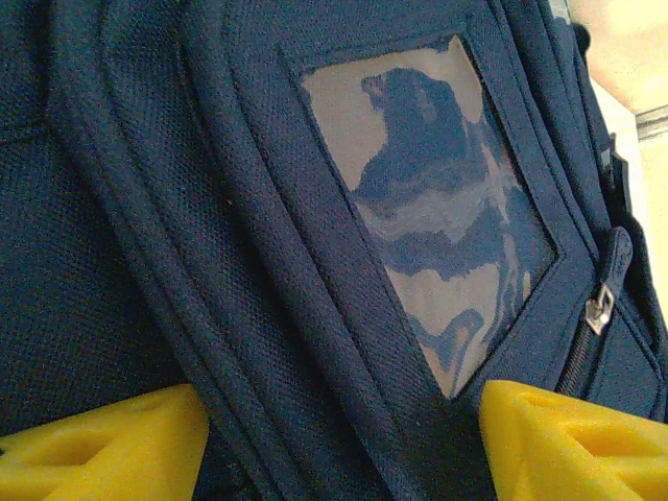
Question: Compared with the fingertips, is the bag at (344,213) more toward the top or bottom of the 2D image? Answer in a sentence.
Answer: The bag at (344,213) is closer to the top edge than the fingertips.

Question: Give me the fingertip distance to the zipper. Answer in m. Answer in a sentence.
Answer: Measured from the fingertips, the zipper is 0.164 meters away.

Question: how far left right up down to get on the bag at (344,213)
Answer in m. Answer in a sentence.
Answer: To face the bag head-on, the hand should translate 0.001 meters right and 0.038 meters up.

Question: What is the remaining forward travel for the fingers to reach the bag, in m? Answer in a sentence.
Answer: The fingertips would come level with the bag after a forward move of 0.020 meters.

